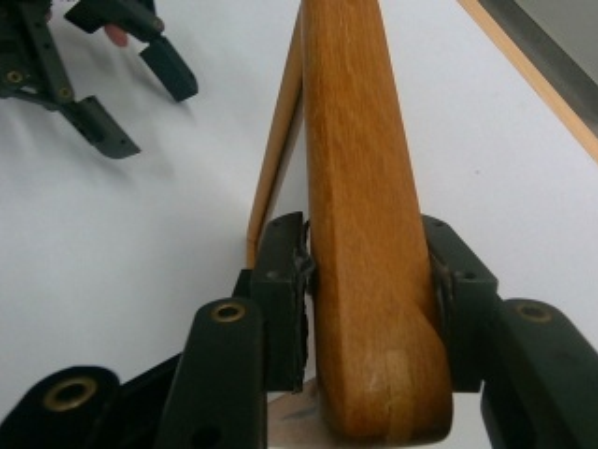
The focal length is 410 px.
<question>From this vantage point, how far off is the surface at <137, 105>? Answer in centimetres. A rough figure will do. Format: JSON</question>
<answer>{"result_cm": 29}</answer>
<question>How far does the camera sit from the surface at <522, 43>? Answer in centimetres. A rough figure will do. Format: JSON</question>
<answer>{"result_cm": 164}</answer>
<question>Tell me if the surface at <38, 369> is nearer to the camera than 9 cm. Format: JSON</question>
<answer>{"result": false}</answer>
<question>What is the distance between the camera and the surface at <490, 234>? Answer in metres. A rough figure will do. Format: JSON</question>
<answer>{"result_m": 0.30}</answer>
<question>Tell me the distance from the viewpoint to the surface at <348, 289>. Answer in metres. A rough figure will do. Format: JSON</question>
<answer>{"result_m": 0.08}</answer>
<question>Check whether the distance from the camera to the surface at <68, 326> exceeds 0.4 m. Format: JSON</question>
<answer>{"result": false}</answer>
